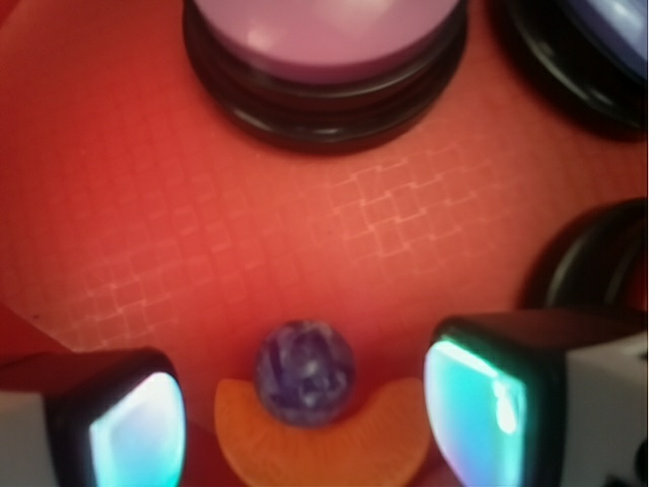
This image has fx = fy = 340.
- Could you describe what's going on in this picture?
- A gripper with two glowing bluish-green fingertips is positioned over a red, textured surface. Between the fingertips are a purple marbled ball and an orange crescent-shaped piece. Round objects with black bases sit farther back, one with a pinkish-purple top and another with a bluish top.
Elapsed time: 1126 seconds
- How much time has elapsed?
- 1126 seconds have elapsed.
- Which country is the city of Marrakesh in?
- Marrakesh is in Morocco.
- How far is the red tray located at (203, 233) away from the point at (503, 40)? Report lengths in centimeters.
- 11.7 centimetres
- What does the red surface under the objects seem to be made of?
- It looks like plastic or a plastic-coated material with a woven-looking texture.
